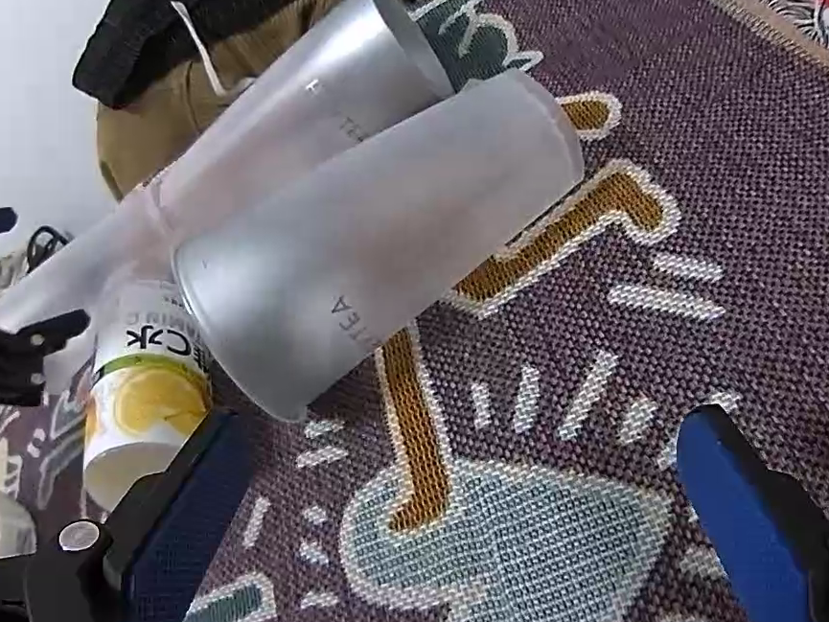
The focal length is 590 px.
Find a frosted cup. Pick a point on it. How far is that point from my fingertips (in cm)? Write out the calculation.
Where the fingertips would meet: at (468, 415), depth: about 12.9 cm
Frosted cup: at (308, 279), depth: about 19.8 cm
Forward = object depth - fingertip depth = 19.8 - 12.9 = 6.9 cm
Right of the fingertips: about -5.4 cm
Down from the fingertips: about -2.7 cm
Distance = sqrt(forward^2 + right^2 + down^2) = sqrt(6.9^2 + (-5.4)^2 + (-2.7)^2) = 9.2 cm
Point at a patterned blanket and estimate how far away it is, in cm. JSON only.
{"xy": [467, 612], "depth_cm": 15.9}
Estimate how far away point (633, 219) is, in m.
0.222
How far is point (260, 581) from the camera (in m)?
0.198
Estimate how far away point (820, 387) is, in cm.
14.9
